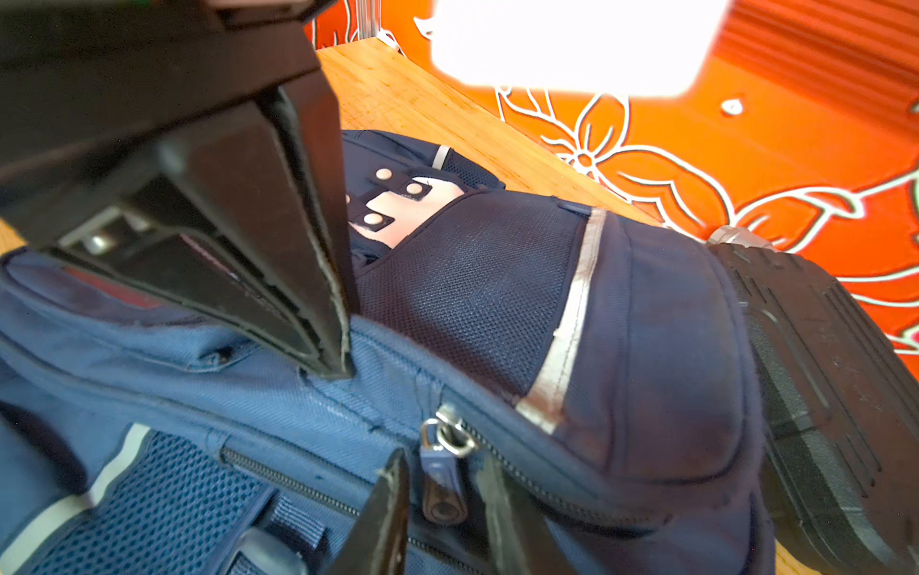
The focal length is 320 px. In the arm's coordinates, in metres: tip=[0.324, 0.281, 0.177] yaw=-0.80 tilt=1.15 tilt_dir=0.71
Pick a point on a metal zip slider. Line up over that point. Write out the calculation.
Metal zip slider: at (445, 508)
Where the gripper would land: (445, 461)
Gap right in the image ≈ -0.003 m
Gap up in the image ≈ -0.013 m
Image right, in the arm's axes = (cos(yaw), sin(yaw)) = (cos(-0.80), sin(-0.80)) = (0.697, -0.717)
Image up, in the arm's axes = (-sin(yaw), cos(yaw)) = (0.717, 0.697)
Move = gap right × image right + gap up × image up = -0.003 × (0.697, -0.717) + (-0.013) × (0.717, 0.697) = (-0.011, -0.007) m
Target = tip + move = (0.324, 0.281) + (-0.011, -0.007) = (0.313, 0.274) m
Length of the move = √((-0.011)² + (-0.007)²) = 0.013 m
Lined up before moving (within 0.02 m)? 0.013 < 0.02, so yes
